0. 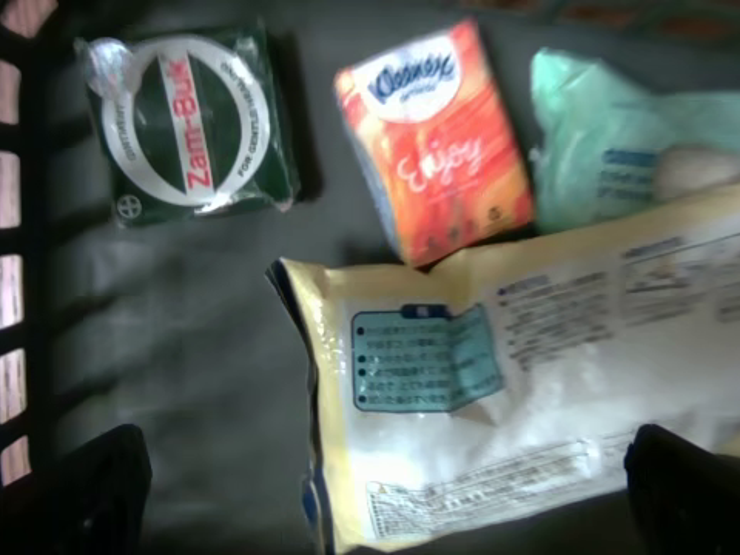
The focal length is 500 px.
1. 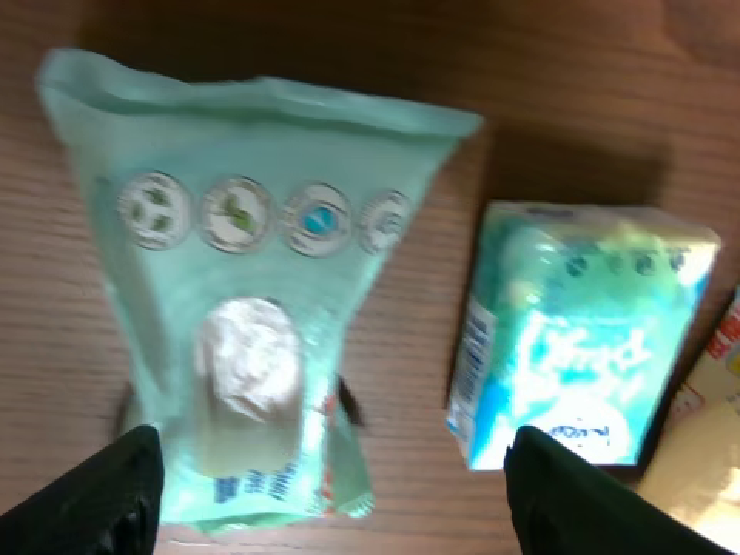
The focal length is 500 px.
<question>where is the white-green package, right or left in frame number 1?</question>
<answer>left</answer>
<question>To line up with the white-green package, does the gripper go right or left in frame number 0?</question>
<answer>right</answer>
